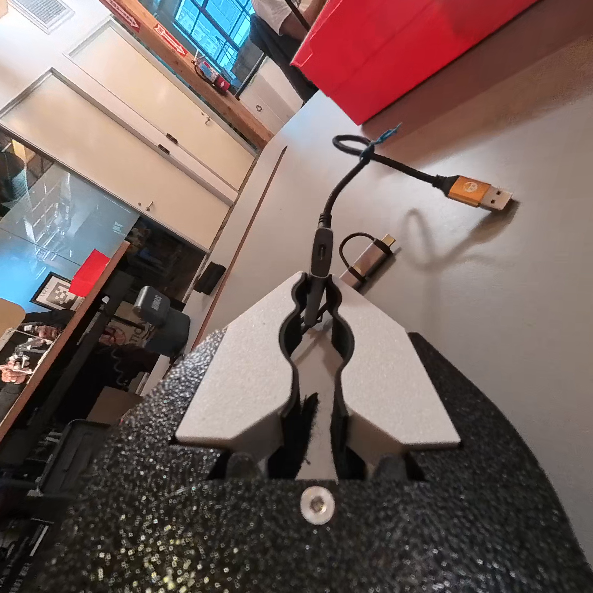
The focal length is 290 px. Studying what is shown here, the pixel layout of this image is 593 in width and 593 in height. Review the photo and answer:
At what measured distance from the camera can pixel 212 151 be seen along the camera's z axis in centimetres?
463.6

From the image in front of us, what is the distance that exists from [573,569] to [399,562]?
29 mm

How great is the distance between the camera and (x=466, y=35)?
247mm

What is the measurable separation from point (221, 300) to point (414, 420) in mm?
402

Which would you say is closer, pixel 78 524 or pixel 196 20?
pixel 78 524

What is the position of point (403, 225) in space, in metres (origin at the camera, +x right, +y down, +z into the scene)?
(0.079, -0.053, 0.210)

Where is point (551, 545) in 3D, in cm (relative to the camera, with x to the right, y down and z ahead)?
(4.3, 4.2, 4.4)

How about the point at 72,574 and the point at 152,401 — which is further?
the point at 152,401

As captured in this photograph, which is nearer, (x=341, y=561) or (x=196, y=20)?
(x=341, y=561)

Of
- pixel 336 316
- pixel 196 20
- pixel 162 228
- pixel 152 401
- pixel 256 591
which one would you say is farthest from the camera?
pixel 196 20

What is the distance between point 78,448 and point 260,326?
1.154 feet

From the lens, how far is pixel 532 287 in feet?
0.402

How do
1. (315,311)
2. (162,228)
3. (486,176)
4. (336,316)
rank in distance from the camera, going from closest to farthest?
(336,316)
(315,311)
(486,176)
(162,228)

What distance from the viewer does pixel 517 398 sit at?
0.350 ft

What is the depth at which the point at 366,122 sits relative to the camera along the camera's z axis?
0.359m

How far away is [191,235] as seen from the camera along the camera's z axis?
4172 mm

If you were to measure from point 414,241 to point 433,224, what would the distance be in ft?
0.052

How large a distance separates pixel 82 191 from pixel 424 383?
173.29 inches

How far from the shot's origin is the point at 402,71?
0.290m

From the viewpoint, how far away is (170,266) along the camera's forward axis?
397.0 cm

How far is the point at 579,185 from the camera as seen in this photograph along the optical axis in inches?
5.04

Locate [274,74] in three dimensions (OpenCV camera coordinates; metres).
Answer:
(-0.278, -2.963, 3.965)

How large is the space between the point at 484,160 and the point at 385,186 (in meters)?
0.084
